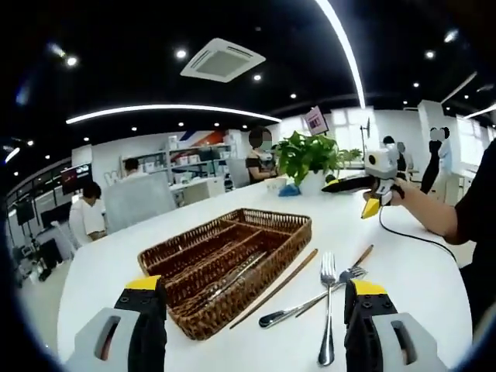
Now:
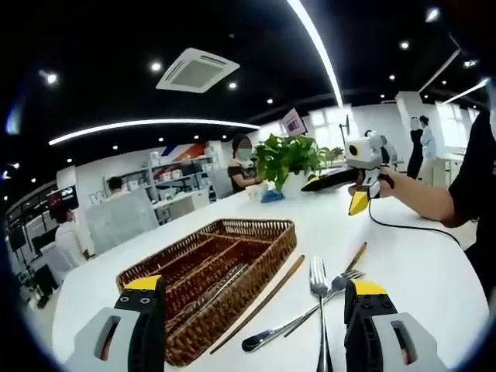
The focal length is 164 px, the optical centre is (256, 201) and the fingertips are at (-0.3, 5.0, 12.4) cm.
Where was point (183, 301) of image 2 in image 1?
[206, 280]
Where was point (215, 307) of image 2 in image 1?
[238, 286]
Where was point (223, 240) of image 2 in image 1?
[245, 228]
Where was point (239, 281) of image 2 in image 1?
[261, 266]
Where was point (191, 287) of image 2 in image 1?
[214, 268]
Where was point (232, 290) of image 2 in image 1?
[255, 273]
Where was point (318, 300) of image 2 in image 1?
[327, 288]
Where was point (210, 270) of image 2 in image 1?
[233, 254]
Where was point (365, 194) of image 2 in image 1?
[377, 201]
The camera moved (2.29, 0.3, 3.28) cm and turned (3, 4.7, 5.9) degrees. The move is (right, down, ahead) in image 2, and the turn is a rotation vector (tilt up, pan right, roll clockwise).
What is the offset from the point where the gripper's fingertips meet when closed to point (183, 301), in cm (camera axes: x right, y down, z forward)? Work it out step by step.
Same point in image 1: (206, 280)
Lens distortion: too large to triangulate
Depth by eye ≈ 20.2 cm
Right of the camera ≈ -11.5 cm
Down from the camera ≈ 15.6 cm
Offset = (right, down, depth) - fingertips = (-11.5, 15.6, 20.2) - (-0.3, 5.0, 12.4) = (-11.2, 10.6, 7.8) cm
Between the fingers? no
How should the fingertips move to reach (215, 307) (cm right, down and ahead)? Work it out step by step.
Same point in image 1: (238, 286)
Lens distortion: too large to triangulate
Depth by eye ≈ 15.4 cm
Right of the camera ≈ -4.8 cm
Down from the camera ≈ 12.1 cm
Offset = (right, down, depth) - fingertips = (-4.8, 12.1, 15.4) - (-0.3, 5.0, 12.4) = (-4.5, 7.1, 3.0) cm
Between the fingers? no
